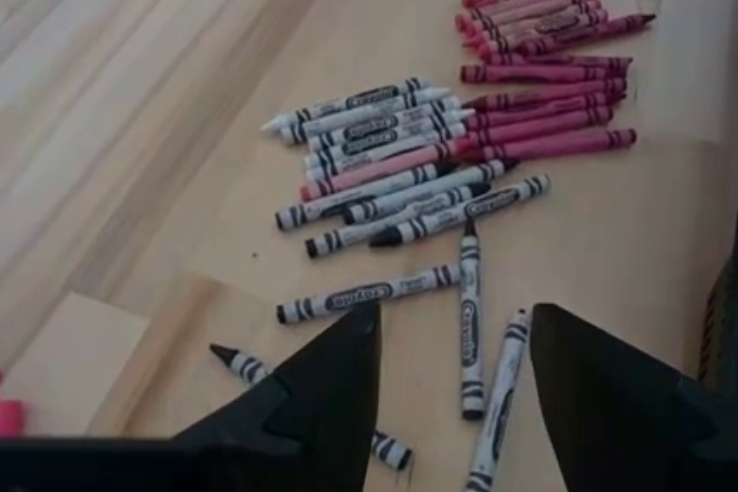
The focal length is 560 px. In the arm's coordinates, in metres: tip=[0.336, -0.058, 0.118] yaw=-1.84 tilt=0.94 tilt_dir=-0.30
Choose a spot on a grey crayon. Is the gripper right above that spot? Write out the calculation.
Grey crayon: pixel (438, 278)
Going straight down, the gripper lands at: (421, 463)
Gap right in the picture: about 0.007 m
Gap up in the picture: about 0.075 m
Picture right, in the arm's axes = (cos(yaw), sin(yaw)) = (cos(-1.84), sin(-1.84)) = (-0.266, -0.964)
Picture up, in the arm's axes = (-sin(yaw), cos(yaw)) = (0.964, -0.266)
Move = gap right * picture right + gap up * picture up = 0.007 * (-0.266, -0.964) + 0.075 * (0.964, -0.266) = (0.070, -0.027) m
Target = tip + move = (0.336, -0.058) + (0.070, -0.027) = (0.406, -0.085) m
Distance to move = sqrt(0.070^2 + (-0.027)^2) = 0.075 m
Lined up (within 0.02 m)? 0.075 >= 0.02, so no
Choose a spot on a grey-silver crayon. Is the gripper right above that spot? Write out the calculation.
Grey-silver crayon: pixel (484, 463)
Going straight down, the gripper lands at: (421, 463)
Gap right in the picture: about 0.023 m
Gap up in the picture: about 0.000 m
Picture right, in the arm's axes = (cos(yaw), sin(yaw)) = (cos(-1.84), sin(-1.84)) = (-0.266, -0.964)
Picture up, in the arm's axes = (-sin(yaw), cos(yaw)) = (0.964, -0.266)
Move = gap right * picture right + gap up * picture up = 0.023 * (-0.266, -0.964) + 0.000 * (0.964, -0.266) = (-0.006, -0.022) m
Target = tip + move = (0.336, -0.058) + (-0.006, -0.022) = (0.330, -0.080) m
Distance to move = sqrt((-0.006)^2 + (-0.022)^2) = 0.023 m
Lined up (within 0.02 m)? 0.023 >= 0.02, so no
